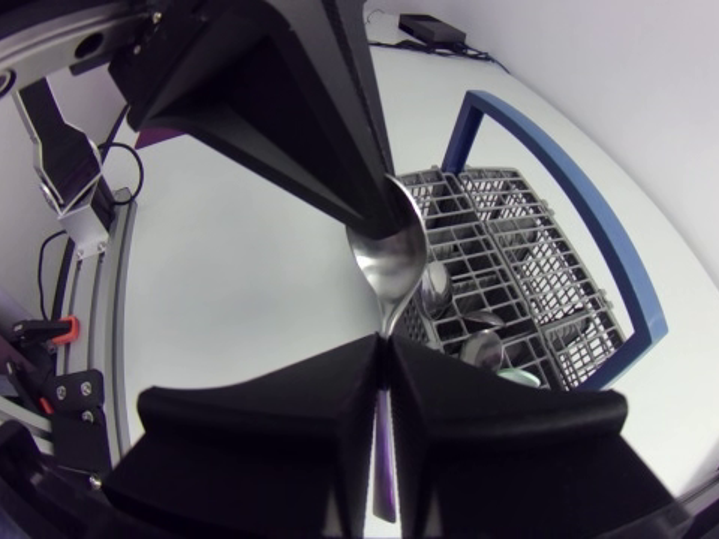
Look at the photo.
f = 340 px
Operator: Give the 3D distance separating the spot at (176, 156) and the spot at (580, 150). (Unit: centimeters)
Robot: 76.3
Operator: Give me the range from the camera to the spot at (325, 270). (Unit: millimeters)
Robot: 374
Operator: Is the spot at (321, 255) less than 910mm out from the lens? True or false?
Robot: True.
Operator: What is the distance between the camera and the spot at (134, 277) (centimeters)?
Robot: 36.1
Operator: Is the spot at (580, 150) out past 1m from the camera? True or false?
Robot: False.
